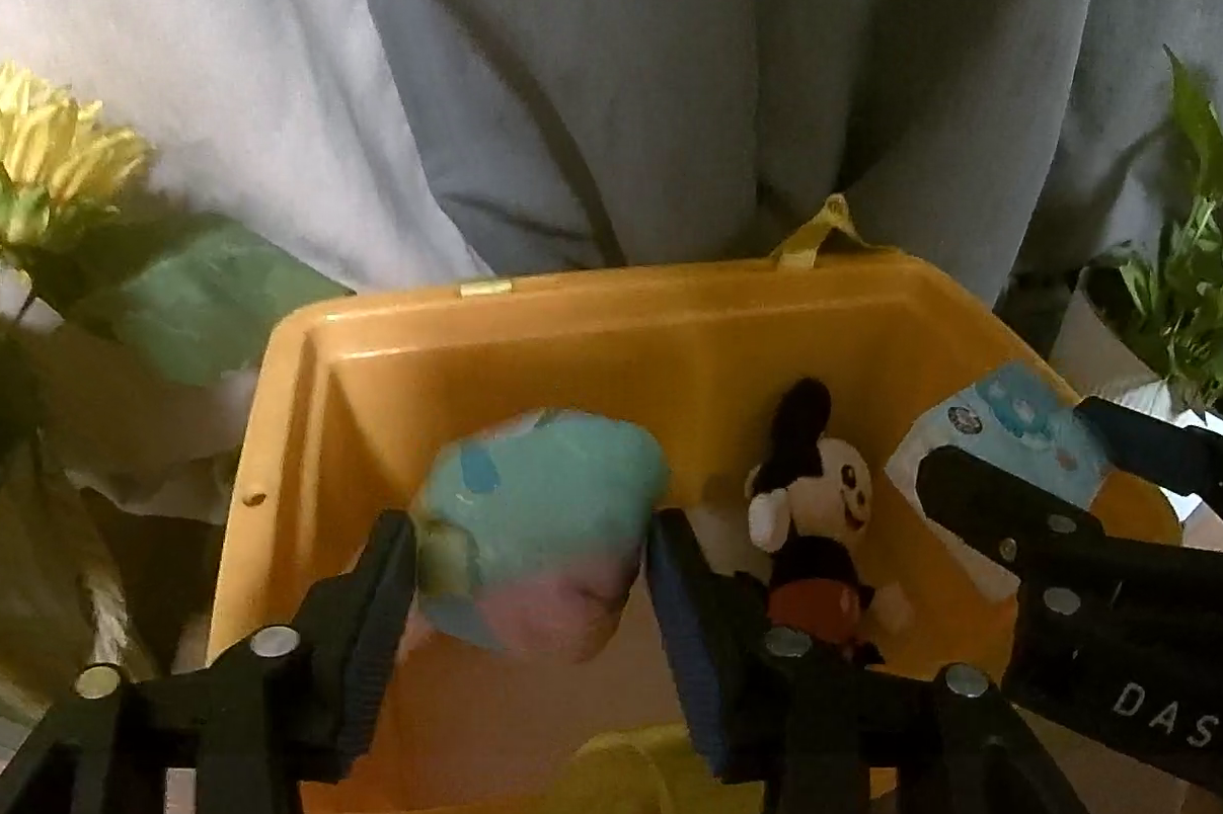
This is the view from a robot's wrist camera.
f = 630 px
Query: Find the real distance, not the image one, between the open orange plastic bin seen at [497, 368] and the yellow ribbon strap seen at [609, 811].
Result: I'd say 0.171 metres.
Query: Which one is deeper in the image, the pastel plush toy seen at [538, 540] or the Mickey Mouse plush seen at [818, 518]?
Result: It's the Mickey Mouse plush.
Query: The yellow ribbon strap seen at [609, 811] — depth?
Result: Looks like 0.084 metres.
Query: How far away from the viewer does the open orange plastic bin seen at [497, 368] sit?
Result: Roughly 0.236 metres from the viewpoint.
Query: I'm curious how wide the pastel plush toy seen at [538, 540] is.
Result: It's about 0.042 metres across.
